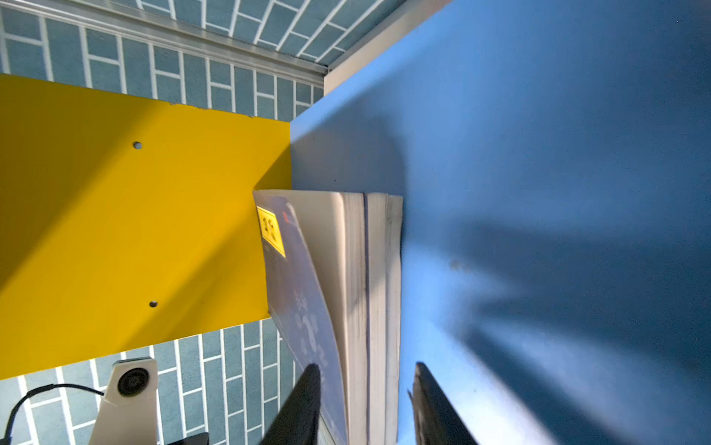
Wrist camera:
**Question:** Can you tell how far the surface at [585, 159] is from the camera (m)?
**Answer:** Roughly 0.07 m.

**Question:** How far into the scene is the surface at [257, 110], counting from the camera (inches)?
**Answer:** About 21 in.

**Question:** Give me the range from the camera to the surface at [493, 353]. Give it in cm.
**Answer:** 9 cm from the camera.

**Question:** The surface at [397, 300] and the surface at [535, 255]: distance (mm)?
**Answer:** Roughly 68 mm in a straight line.

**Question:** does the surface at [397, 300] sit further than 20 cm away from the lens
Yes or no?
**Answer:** No

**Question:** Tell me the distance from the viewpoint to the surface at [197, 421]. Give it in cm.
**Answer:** About 56 cm from the camera.

